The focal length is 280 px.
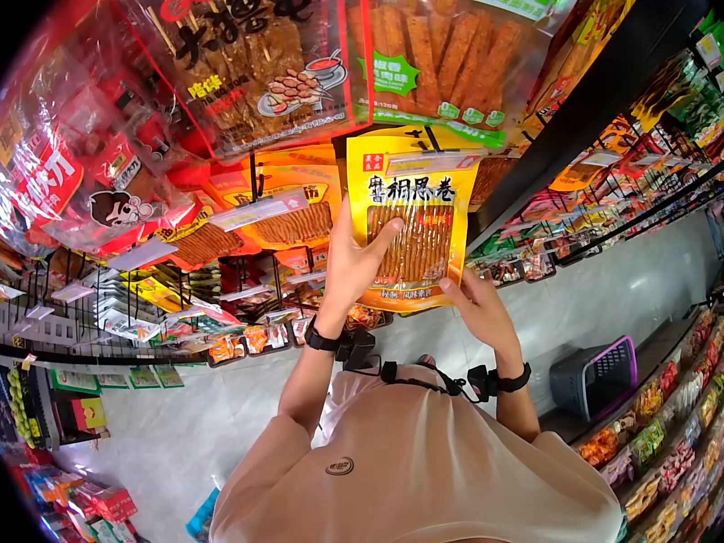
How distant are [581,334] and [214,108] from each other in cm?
230.9

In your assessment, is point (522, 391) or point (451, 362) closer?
point (522, 391)

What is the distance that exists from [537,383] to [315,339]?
69.71 inches

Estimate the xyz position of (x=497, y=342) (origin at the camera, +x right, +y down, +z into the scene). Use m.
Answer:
(0.195, 0.105, 0.361)

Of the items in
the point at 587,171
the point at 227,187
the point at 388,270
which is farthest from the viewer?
the point at 587,171

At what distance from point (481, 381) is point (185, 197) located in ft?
1.49

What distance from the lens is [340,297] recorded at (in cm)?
35.5

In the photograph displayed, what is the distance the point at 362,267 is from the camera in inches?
13.67

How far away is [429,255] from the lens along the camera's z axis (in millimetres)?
386

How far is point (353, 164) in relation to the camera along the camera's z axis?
0.31 metres

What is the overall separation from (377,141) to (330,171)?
6.5 centimetres

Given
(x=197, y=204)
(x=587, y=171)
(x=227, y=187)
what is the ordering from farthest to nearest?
(x=587, y=171)
(x=227, y=187)
(x=197, y=204)

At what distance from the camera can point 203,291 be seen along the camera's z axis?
2.091 ft

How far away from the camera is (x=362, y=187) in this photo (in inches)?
13.07

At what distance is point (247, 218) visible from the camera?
0.27m

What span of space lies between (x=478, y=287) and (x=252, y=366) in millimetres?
1519

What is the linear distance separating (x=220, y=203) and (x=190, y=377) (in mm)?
1768

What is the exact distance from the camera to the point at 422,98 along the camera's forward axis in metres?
0.20

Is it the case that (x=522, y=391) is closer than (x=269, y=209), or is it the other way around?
(x=269, y=209)

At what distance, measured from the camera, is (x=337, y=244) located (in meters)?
0.35

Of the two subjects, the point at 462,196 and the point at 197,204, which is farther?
the point at 462,196

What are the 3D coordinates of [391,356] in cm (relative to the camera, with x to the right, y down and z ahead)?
(19.1, 55.7, 176.8)

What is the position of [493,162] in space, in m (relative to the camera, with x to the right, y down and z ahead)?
(0.215, -0.182, 0.398)
